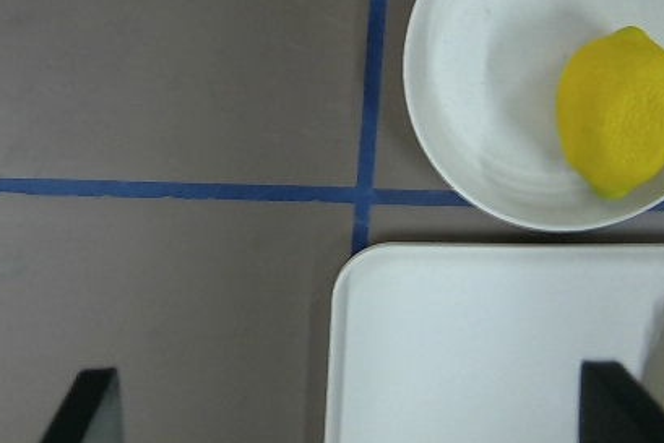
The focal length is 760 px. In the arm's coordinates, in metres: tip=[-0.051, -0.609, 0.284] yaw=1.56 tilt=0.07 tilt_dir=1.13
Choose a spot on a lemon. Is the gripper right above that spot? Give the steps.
Lemon: pixel (622, 90)
Where the gripper would land: (278, 142)
Offset right in the picture ≈ 0.174 m
Offset up in the picture ≈ 0.031 m
Picture right, in the arm's axes = (cos(yaw), sin(yaw)) = (cos(1.56), sin(1.56)) = (0.011, 1.000)
Picture up, in the arm's axes = (-sin(yaw), cos(yaw)) = (-1.000, 0.011)
Move = offset right · picture right + offset up · picture up = 0.174 · (0.011, 1.000) + 0.031 · (-1.000, 0.011) = (-0.029, 0.174) m
Goal = tip + move = (-0.051, -0.609) + (-0.029, 0.174) = (-0.080, -0.435) m
Length of the move = √((-0.029)² + 0.174²) = 0.176 m
Lined up (within 0.02 m)? 0.176 ≥ 0.02, so no
